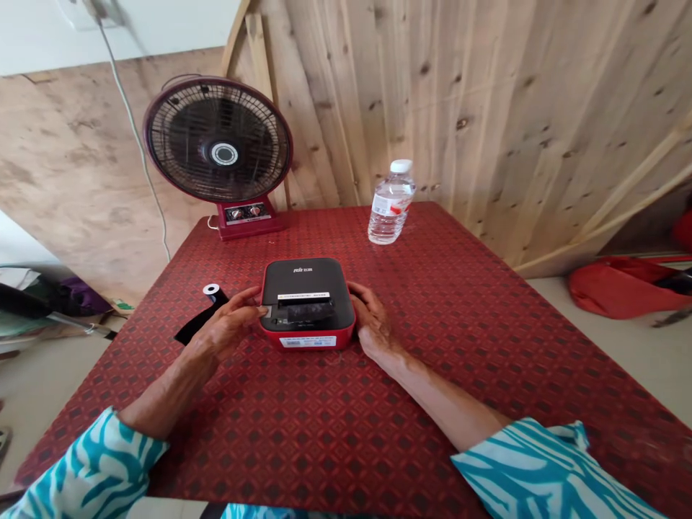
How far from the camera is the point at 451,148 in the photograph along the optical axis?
0.81m

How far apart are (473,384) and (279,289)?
0.29m

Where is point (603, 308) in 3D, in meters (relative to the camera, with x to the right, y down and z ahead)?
(1.179, 0.310, 1.462)

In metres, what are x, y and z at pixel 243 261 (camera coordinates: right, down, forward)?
(-0.237, 0.007, 0.496)

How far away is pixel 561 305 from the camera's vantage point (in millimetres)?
1564

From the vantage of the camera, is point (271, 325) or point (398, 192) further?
point (398, 192)

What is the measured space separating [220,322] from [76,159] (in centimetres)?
88.4

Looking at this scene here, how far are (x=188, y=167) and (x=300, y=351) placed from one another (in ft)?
1.71

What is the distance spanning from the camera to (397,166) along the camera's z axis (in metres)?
0.43

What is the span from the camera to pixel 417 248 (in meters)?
0.57

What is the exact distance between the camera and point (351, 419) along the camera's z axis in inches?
11.36

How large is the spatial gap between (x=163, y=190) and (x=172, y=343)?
0.71 m

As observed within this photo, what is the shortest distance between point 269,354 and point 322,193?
68.2 cm

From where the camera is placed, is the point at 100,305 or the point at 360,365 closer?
the point at 360,365

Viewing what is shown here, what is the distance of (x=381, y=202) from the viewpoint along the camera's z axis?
1.569ft

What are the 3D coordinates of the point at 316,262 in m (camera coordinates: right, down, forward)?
(-0.050, 0.007, 0.374)

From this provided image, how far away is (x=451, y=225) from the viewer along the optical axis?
653 millimetres

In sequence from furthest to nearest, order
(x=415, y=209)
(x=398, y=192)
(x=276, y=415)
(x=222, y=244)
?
1. (x=415, y=209)
2. (x=222, y=244)
3. (x=398, y=192)
4. (x=276, y=415)

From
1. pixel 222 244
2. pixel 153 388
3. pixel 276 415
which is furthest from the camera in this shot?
pixel 222 244

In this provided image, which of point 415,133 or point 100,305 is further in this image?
point 100,305

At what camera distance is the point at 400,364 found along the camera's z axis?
30.7cm

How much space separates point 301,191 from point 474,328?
0.67 m

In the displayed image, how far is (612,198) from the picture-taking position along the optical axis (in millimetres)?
1192
